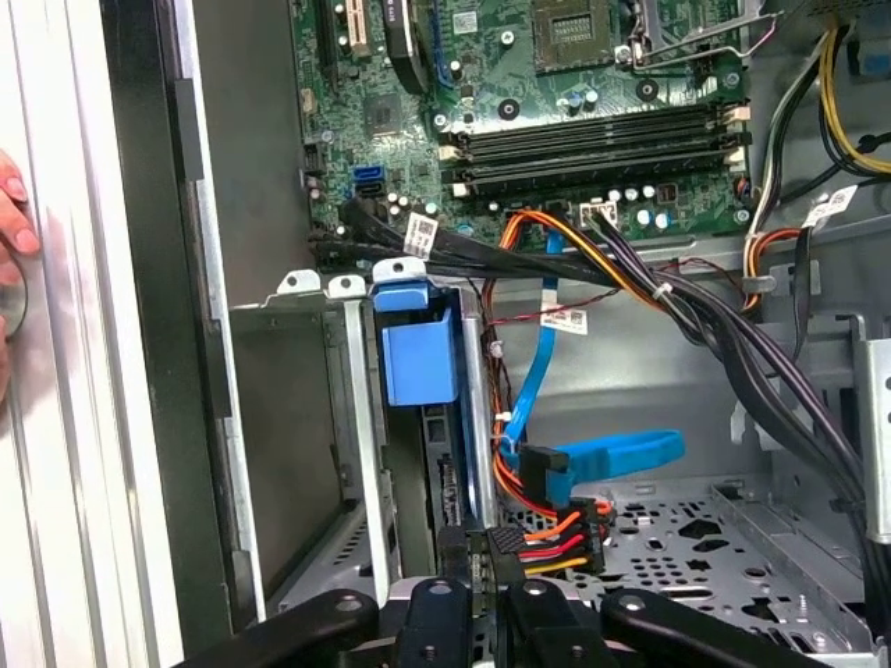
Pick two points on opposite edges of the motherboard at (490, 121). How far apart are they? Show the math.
True span ≈ 24.4 cm
Endpoints: (302, 121), (746, 121)
Apparent span = 746 - 302 = 444 px
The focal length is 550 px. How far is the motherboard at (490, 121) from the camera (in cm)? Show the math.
Depth = focal length × true span / apparent span = 550 × 24.4 / 444 = 30.2 cm
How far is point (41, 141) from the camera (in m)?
0.37
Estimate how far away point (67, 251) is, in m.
0.37
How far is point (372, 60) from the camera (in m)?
0.32
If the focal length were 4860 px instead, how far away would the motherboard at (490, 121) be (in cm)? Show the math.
Depth = focal length × true span / apparent span = 4860 × 24.4 / 444 = 267.1 cm
